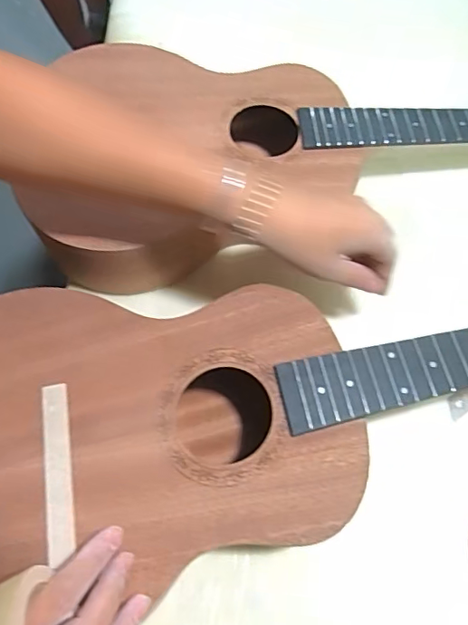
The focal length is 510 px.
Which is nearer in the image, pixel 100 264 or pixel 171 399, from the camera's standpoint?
pixel 171 399

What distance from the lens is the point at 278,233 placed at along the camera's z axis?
0.33 meters

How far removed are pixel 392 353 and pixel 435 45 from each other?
48.3 centimetres

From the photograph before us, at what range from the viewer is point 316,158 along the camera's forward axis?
0.43m

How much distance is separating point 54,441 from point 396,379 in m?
0.23

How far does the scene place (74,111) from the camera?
29.4cm

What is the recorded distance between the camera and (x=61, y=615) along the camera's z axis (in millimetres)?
260

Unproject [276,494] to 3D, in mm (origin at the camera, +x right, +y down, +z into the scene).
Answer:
(28, 112, 323)

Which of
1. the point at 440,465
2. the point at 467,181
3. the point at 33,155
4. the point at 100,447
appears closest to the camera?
the point at 33,155

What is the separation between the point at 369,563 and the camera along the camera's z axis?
38.0cm

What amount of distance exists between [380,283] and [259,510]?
0.604 feet

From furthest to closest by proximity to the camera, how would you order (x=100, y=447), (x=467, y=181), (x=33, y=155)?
(x=467, y=181) > (x=100, y=447) > (x=33, y=155)

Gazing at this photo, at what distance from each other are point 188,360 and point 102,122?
162 mm

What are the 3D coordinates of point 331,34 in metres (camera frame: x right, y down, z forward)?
(0.143, -0.405, 0.700)

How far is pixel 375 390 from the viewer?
1.124ft

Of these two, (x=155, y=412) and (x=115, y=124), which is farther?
(x=155, y=412)

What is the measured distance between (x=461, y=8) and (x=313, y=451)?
598mm

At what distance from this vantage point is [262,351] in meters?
0.36

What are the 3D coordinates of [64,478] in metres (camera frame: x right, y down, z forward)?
(-0.102, 0.100, 0.328)

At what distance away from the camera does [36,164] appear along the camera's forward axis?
307 mm

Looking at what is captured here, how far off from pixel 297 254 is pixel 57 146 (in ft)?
0.53

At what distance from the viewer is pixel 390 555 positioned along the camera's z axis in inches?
15.19
